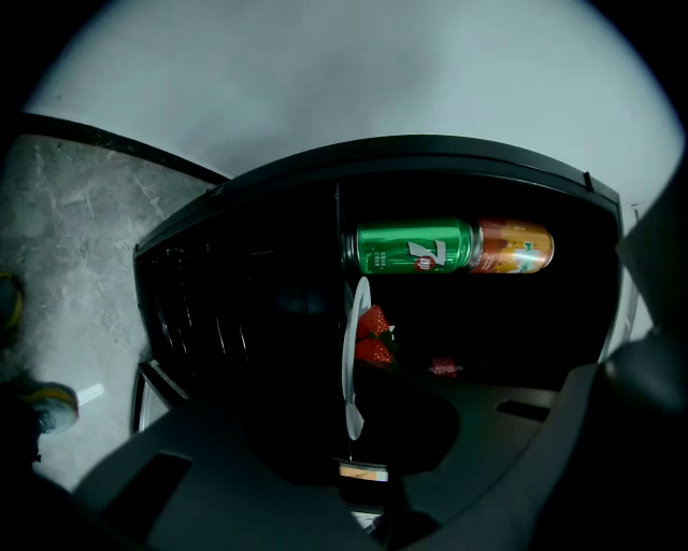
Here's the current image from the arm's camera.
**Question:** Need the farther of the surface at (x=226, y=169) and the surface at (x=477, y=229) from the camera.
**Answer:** The surface at (x=226, y=169)

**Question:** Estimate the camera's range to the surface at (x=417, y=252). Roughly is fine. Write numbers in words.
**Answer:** Fourteen centimetres

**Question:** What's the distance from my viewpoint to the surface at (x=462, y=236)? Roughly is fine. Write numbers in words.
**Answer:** Thirteen centimetres

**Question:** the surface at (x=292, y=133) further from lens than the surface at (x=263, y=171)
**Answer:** Yes

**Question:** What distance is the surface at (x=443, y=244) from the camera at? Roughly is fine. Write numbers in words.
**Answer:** Thirteen centimetres

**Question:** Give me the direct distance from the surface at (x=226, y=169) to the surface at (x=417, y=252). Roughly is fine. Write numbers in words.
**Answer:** Seventy-eight centimetres

